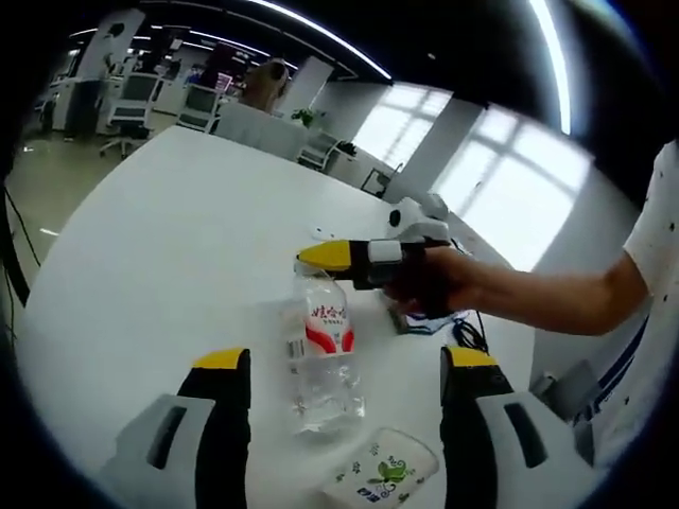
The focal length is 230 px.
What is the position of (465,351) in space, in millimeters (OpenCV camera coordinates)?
(61, 51, 94)

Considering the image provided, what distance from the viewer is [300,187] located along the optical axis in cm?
68.1

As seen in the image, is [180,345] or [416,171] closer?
[180,345]

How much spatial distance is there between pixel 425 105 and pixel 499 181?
1968mm

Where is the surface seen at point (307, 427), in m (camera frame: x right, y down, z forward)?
(-0.033, 0.153, 0.148)

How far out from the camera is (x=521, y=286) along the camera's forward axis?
21.1cm

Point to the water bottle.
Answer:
(320, 350)

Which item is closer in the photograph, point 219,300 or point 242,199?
point 219,300

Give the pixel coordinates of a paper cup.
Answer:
(387, 472)

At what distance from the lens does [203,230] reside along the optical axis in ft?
0.923

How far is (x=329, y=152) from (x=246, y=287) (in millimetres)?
3267

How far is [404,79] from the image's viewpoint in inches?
132.02

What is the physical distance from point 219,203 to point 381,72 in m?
4.603

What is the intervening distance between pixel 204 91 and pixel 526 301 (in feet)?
9.334

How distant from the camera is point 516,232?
6.363 feet

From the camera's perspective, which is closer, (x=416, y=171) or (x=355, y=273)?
(x=355, y=273)

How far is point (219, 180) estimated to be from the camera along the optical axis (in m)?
0.427

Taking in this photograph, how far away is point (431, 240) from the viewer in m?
0.247

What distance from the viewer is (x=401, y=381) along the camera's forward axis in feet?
0.835
